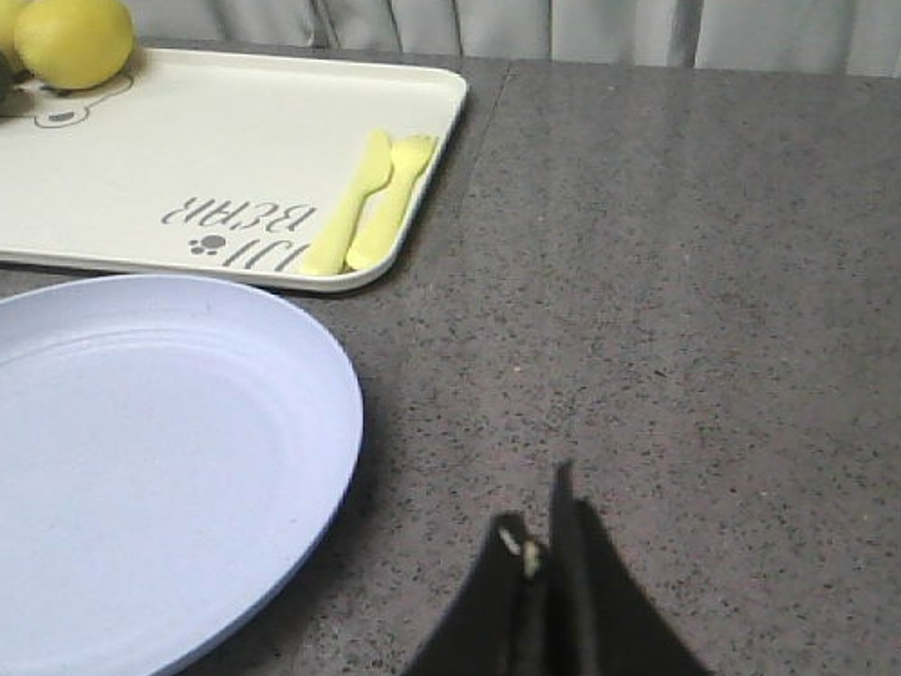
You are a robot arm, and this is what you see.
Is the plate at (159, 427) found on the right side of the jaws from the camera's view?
No.
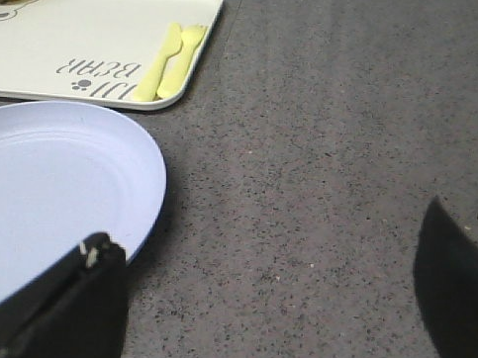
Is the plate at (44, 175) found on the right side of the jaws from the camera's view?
No.
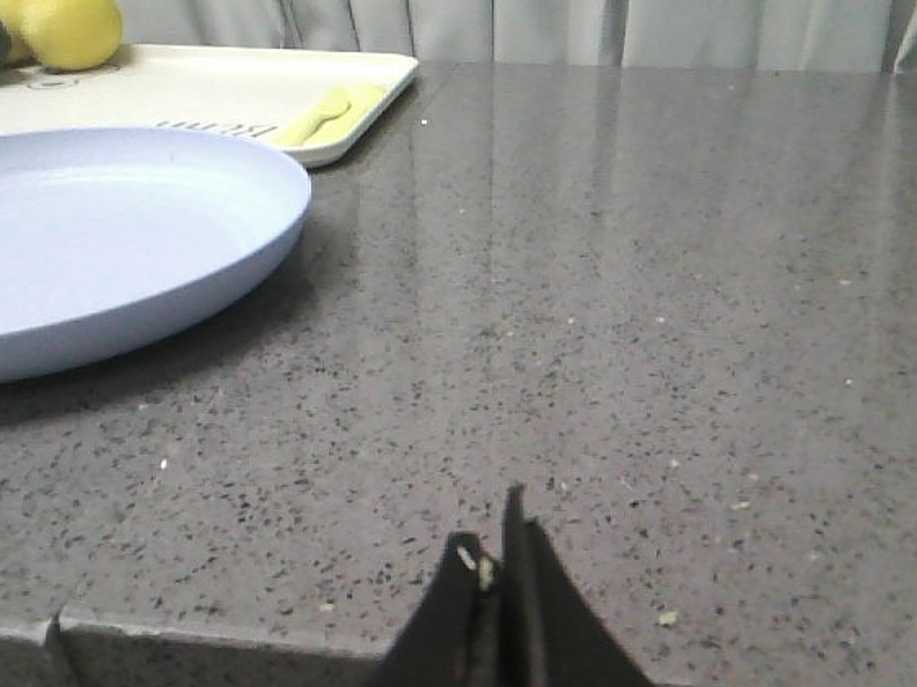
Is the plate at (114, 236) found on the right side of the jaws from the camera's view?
No.
